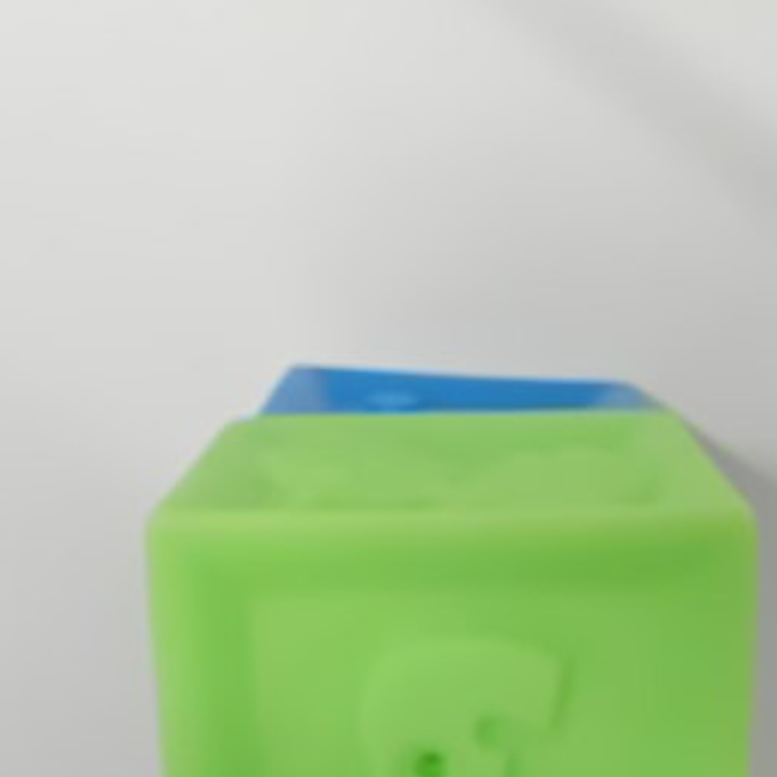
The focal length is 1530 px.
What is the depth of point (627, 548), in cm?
13.4
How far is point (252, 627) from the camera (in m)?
0.136
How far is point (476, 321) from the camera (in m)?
0.228
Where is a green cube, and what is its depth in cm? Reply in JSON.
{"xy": [455, 636], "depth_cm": 13.6}
